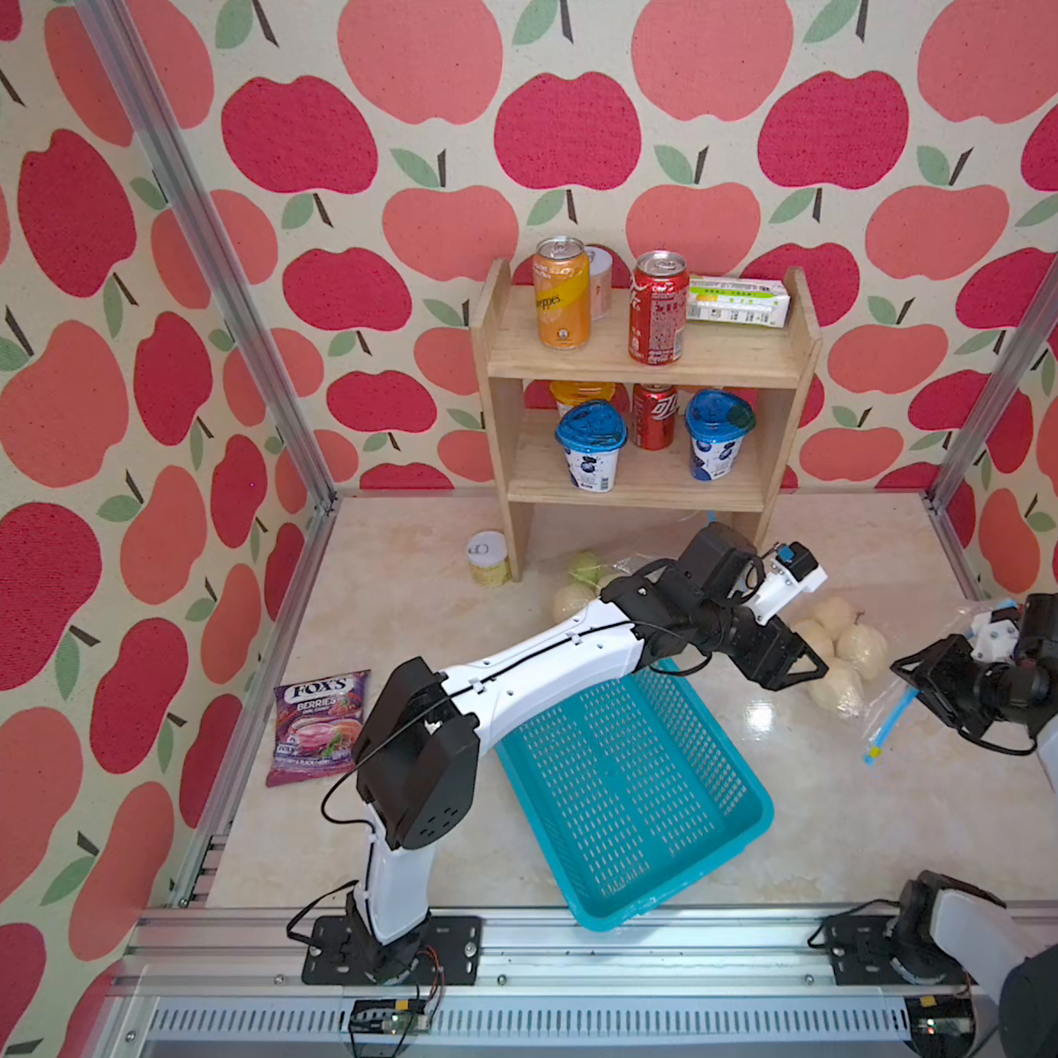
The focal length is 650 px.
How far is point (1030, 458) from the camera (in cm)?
101.9
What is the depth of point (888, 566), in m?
1.136
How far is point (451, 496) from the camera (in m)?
1.273
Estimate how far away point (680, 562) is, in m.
0.640
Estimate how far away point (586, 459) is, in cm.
88.3
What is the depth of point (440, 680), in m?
0.499
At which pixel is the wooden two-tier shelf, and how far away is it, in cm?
(776, 362), 77.9 cm
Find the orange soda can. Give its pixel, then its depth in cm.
(562, 320), 75.7 cm
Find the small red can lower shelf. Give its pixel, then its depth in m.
(655, 407), 0.923 m
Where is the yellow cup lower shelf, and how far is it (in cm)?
(567, 394), 92.5 cm
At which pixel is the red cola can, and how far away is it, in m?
(658, 313), 0.709 m
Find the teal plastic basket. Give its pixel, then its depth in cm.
(636, 795), 87.9 cm
